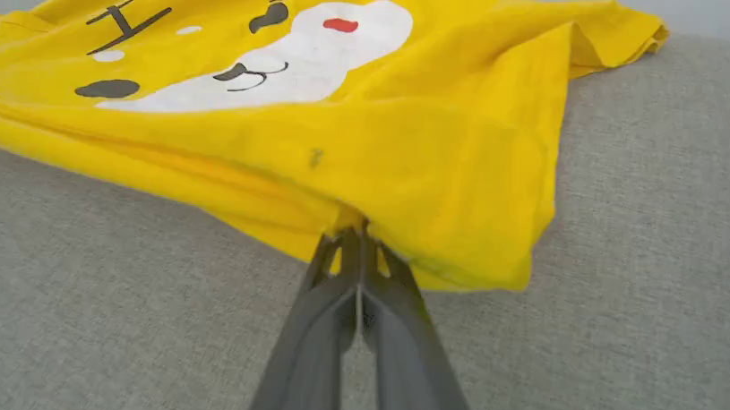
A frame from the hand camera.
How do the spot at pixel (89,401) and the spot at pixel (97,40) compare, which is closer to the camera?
Closer: the spot at pixel (89,401)
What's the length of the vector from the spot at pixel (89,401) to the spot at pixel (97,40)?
About 24.4 cm apart.
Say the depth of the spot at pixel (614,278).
It's about 16.8 cm away.
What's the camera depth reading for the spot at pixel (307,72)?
Roughly 25.1 cm.
